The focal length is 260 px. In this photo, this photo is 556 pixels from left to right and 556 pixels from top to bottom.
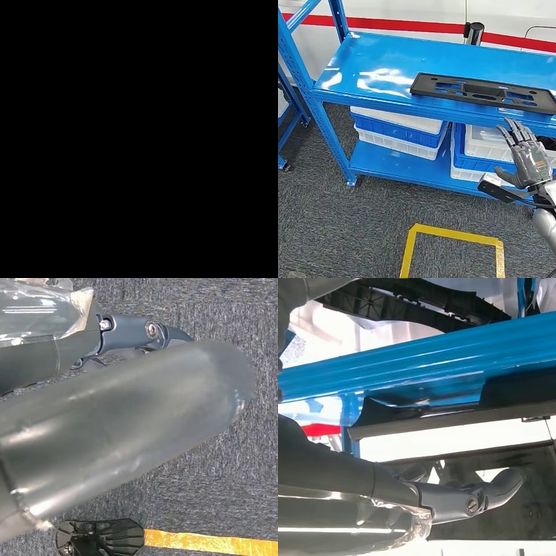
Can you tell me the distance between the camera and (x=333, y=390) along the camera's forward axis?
22.2 cm

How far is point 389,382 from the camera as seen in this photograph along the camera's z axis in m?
0.206

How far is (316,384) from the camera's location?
226 millimetres

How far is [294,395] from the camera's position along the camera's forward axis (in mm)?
234

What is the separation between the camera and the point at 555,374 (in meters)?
0.179

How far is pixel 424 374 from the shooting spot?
7.62 inches
